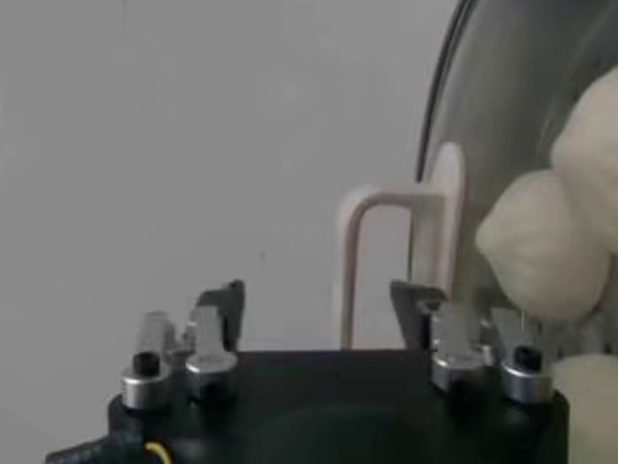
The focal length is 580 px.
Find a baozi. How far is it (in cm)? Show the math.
Pixel: (550, 263)
Endpoints: (502, 192), (583, 313)
Size in pixels = sqrt((583 - 502)^2 + (313 - 192)^2) = 146 px
Actual size ≈ 6.9 cm
Distance from the camera = focal length * actual size / size in pixels = 580 * 6.9 / 146 = 27.4 cm
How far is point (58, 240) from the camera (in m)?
0.547
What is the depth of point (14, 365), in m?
0.564
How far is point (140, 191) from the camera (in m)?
0.540
